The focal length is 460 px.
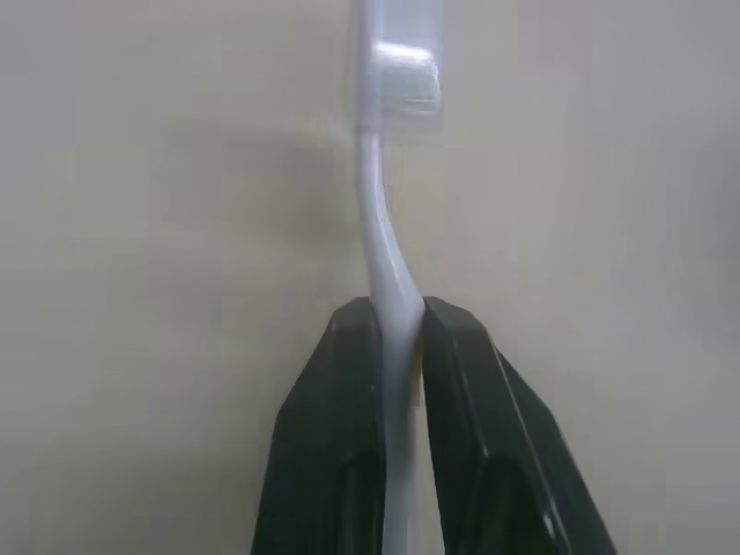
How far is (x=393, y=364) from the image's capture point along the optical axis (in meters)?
0.083

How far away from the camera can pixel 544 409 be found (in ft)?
0.208

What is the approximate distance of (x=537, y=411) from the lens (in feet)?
0.207

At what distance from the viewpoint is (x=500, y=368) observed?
6.9 centimetres

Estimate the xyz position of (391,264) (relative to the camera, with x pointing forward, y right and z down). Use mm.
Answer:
(92, 4, -3)

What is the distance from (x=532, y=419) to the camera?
0.204 ft

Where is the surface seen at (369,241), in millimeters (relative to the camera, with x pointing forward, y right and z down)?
(95, 0, -8)

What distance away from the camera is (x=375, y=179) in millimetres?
92

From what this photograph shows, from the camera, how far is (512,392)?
66 millimetres

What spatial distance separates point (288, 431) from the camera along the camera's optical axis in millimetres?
64

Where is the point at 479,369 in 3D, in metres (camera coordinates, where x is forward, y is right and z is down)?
(0.068, 0.016, 0.013)

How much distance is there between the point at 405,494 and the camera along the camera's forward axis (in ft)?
0.289
